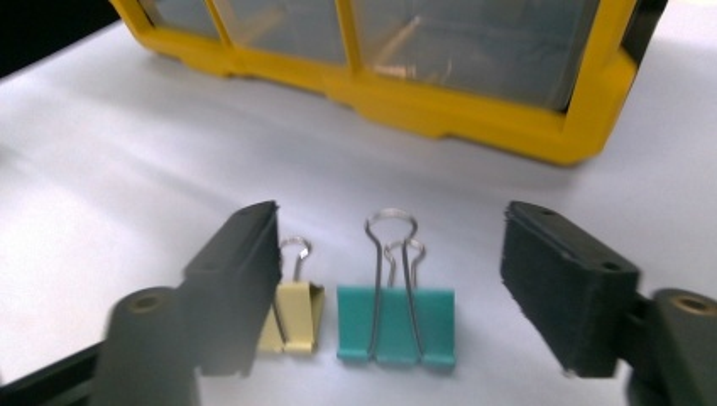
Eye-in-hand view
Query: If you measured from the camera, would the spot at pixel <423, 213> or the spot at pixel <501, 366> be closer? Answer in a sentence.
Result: Comparing how far the spot at pixel <423, 213> and the spot at pixel <501, 366> are from the camera, the nearer is the spot at pixel <501, 366>.
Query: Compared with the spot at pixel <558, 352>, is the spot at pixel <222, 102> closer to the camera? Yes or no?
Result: no
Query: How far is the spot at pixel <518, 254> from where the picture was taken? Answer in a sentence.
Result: The spot at pixel <518, 254> lies at roughly 9.1 centimetres from the camera.
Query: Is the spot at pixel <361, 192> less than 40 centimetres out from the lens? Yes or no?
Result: yes
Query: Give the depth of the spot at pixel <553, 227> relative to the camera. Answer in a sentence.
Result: The camera sees the spot at pixel <553, 227> at a depth of 8.2 centimetres.
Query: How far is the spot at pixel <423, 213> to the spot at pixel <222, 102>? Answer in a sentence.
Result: Between the spot at pixel <423, 213> and the spot at pixel <222, 102>, the distance is 18.6 centimetres.
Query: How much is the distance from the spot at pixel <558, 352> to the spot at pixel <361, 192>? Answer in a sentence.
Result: The straight-line distance between the spot at pixel <558, 352> and the spot at pixel <361, 192> is 12.7 centimetres.
